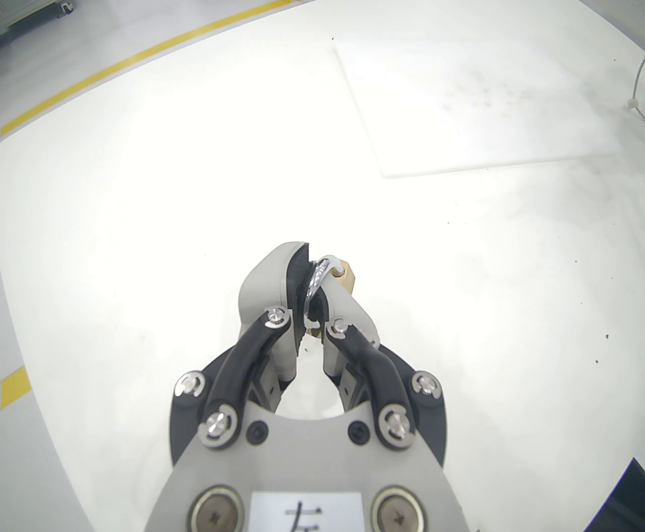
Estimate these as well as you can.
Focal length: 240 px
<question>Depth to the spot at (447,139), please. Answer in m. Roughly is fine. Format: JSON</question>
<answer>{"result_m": 0.24}</answer>
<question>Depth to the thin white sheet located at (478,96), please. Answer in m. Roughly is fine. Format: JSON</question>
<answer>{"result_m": 0.25}</answer>
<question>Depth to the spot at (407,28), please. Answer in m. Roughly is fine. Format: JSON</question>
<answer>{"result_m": 0.29}</answer>
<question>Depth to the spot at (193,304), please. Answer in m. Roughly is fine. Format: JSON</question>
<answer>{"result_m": 0.18}</answer>
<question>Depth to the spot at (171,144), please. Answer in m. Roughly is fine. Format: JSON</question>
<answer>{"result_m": 0.22}</answer>
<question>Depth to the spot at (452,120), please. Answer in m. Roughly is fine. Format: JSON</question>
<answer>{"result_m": 0.24}</answer>
